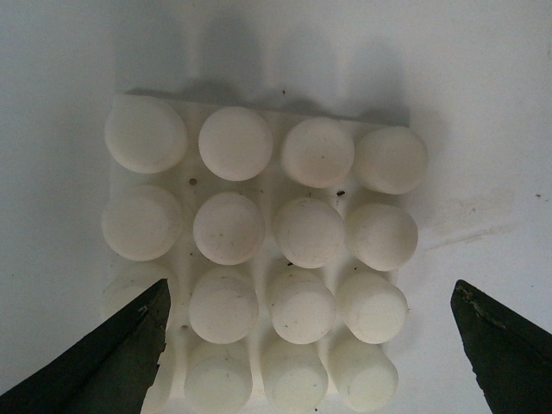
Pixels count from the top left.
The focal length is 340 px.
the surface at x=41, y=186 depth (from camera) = 136 millimetres
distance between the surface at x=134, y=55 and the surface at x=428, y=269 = 159 millimetres
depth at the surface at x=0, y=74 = 130 millimetres
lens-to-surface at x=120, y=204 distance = 118 millimetres
